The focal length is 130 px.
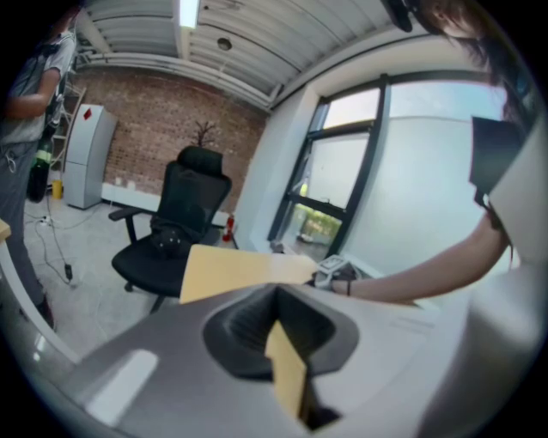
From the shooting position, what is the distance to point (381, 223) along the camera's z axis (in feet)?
2.494

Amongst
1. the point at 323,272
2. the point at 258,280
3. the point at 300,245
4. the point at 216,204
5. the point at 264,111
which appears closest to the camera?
the point at 323,272

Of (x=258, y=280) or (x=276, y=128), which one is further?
(x=276, y=128)

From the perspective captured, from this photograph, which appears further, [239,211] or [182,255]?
[239,211]

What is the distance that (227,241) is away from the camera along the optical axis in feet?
6.849

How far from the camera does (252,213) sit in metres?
1.714

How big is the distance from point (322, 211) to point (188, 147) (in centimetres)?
122.5

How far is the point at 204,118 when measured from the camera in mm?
1765

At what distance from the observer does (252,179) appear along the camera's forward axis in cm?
207.1

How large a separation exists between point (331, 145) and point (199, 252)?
1.602m

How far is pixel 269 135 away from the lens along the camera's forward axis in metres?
1.959

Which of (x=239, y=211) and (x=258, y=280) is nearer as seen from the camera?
(x=258, y=280)

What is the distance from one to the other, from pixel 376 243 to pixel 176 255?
1337 mm

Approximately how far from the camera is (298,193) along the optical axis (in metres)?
1.633

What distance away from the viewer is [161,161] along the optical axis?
5.510 ft

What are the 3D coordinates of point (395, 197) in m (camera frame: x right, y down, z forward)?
(0.848, -0.155, 0.701)

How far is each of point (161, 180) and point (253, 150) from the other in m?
1.769

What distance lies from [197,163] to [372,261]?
1417 mm

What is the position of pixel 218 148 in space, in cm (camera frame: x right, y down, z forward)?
(-99.3, -127.2, 205.8)

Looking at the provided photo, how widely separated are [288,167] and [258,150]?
1007mm

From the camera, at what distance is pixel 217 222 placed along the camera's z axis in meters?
2.457

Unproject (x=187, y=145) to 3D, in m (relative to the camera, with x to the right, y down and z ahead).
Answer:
(-1.468, -1.251, 1.802)

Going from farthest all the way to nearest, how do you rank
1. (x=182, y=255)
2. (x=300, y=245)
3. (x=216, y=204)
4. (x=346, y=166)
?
1. (x=300, y=245)
2. (x=346, y=166)
3. (x=216, y=204)
4. (x=182, y=255)
